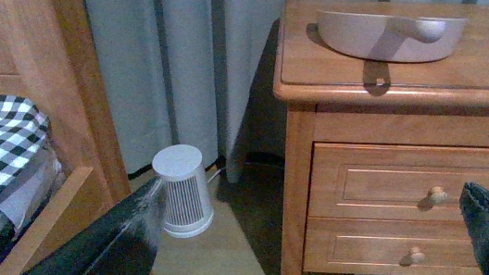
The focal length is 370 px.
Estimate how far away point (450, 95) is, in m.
0.450
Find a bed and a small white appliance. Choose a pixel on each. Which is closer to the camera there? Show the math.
Bed: pixel (12, 138), depth ≈ 34.2 cm
Small white appliance: pixel (181, 190), depth ≈ 79.2 cm
Depths: 34.2 < 79.2
Closer: bed
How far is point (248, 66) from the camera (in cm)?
82.3
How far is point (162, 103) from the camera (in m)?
0.944
